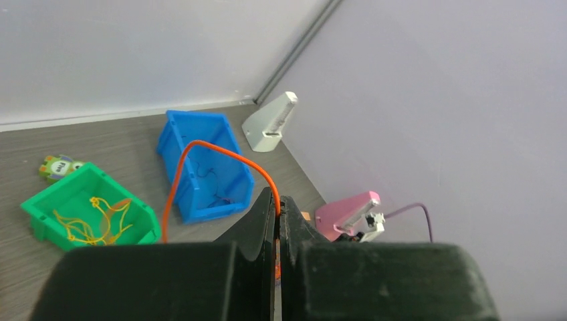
Operator: Depth ordering question: point column 22, row 259 in front of point column 190, row 25 relative to the camera? (yes/no)
Robot: yes
Operator: How far does the camera sit from point column 187, row 215? Round it.
Robot: 0.60 metres or so.
Operator: Of the two, point column 328, row 25 and point column 125, row 204, which one is farther back?
Robot: Point column 328, row 25 is the farther one.
Operator: What distance is there between point column 124, row 81 and point column 348, row 265? Round it.
Robot: Looks like 0.73 metres.
Operator: Measure point column 125, row 204 to point column 328, row 25, straight line. Round it.
Robot: I get 0.74 metres.
Operator: What depth does the camera see point column 348, row 265 at? Round it.
Robot: Point column 348, row 265 sits about 0.03 metres away.
Operator: Not the pixel distance, the real one: how far is point column 190, row 25 from point column 187, row 215? Round it.
Robot: The distance is about 0.41 metres.
Operator: In this picture, how far from the camera is point column 124, row 81? Round it.
Robot: I'd say 0.64 metres.
